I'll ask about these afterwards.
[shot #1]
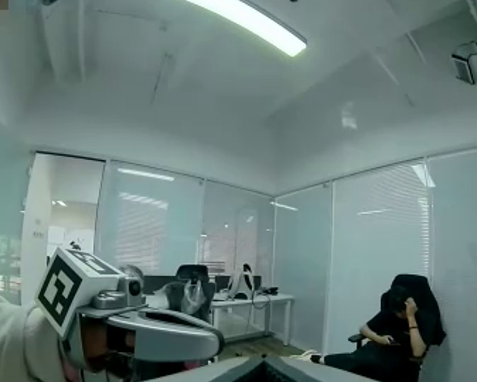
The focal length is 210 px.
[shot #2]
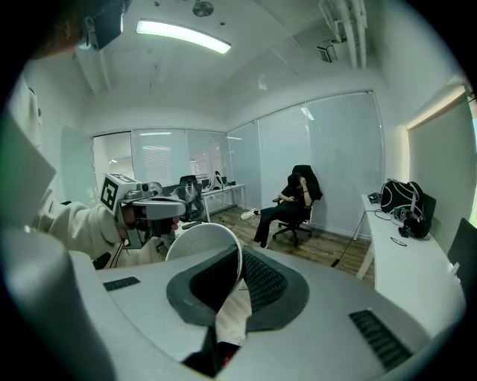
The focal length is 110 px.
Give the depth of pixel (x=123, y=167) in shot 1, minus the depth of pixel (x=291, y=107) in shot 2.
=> 0.79 meters
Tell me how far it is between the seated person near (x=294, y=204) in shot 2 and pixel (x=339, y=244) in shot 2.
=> 0.99 meters
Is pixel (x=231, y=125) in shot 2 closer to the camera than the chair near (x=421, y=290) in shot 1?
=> No
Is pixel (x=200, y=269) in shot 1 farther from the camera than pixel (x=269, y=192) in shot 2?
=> No
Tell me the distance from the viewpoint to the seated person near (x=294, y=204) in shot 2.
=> 1.53 meters
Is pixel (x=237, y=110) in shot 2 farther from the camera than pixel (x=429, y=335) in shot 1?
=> Yes
